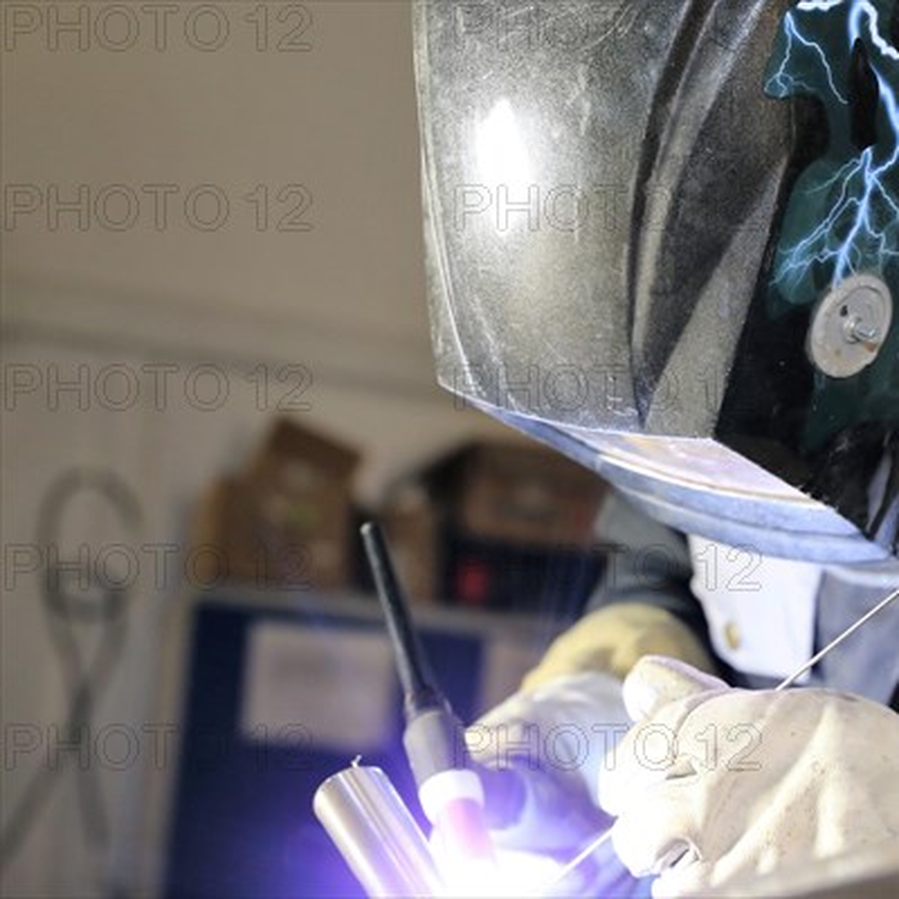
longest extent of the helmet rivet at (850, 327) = 1.6 inches
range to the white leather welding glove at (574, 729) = 46.0 inches
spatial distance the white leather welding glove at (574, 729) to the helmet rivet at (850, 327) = 9.9 inches
